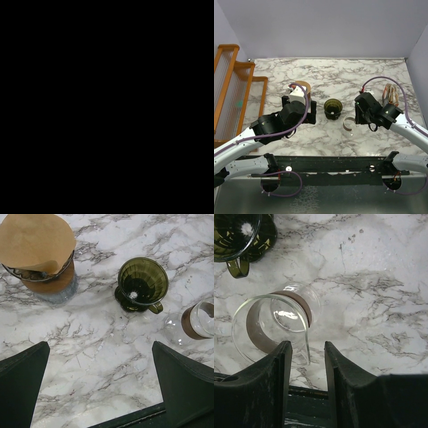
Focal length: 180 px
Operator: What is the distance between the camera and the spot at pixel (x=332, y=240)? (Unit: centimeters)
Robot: 25.9 cm.
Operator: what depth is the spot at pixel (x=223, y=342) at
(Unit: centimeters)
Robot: 30.9 cm.
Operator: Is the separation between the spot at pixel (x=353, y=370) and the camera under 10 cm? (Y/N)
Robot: Y.
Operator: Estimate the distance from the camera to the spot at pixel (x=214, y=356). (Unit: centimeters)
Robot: 31.7 cm.
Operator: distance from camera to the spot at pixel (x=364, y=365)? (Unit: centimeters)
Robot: 30.8 cm.
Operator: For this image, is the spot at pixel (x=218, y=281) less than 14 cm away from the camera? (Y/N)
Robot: N.
